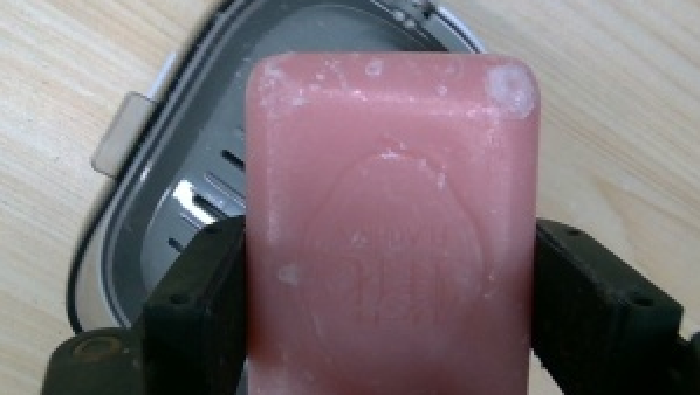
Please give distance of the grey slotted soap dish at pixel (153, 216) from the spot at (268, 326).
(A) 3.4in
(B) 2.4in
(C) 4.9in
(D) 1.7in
(A)
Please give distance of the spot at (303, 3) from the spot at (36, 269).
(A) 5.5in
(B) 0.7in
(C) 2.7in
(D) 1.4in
(A)
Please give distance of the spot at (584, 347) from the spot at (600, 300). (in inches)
0.3in
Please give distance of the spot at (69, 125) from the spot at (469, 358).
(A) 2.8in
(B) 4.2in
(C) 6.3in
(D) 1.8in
(C)
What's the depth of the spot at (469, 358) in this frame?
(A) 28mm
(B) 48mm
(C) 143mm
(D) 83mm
(D)
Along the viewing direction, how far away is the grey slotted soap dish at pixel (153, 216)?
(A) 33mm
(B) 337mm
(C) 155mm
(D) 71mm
(C)
